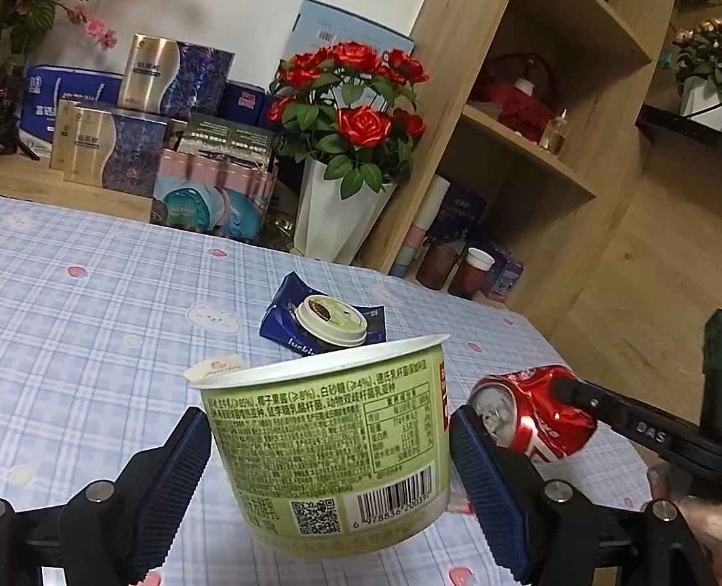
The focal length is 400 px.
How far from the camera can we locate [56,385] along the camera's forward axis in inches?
10.77

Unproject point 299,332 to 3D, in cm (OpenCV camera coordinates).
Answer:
(-7.1, 4.6, 45.6)

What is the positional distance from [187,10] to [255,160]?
0.460 meters

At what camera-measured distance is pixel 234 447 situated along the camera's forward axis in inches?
3.74

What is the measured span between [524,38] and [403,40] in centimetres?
37.4

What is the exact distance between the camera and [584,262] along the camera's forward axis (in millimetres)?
884

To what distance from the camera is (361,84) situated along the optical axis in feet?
1.879

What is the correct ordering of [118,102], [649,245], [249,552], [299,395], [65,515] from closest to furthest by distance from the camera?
1. [65,515]
2. [299,395]
3. [249,552]
4. [118,102]
5. [649,245]

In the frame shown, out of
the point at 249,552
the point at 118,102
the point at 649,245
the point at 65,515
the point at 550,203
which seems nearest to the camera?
the point at 65,515

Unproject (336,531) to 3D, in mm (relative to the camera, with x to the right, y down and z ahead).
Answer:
(-5, 62, 92)

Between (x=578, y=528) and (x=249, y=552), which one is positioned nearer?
(x=578, y=528)

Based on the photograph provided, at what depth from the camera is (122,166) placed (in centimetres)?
68.3

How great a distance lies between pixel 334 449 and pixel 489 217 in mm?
1157

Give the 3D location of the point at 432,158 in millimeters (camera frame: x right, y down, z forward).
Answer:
(127, -236, 673)

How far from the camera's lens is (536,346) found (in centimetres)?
80.5

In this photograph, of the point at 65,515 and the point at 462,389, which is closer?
the point at 65,515

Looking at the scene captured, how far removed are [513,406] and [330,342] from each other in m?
0.236

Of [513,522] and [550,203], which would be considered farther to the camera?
[550,203]

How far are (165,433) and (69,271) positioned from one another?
0.269 m

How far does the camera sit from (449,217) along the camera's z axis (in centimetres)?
106.3

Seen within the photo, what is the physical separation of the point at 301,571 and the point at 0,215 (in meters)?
0.634

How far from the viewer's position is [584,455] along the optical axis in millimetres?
516

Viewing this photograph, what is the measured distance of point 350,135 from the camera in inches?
22.31
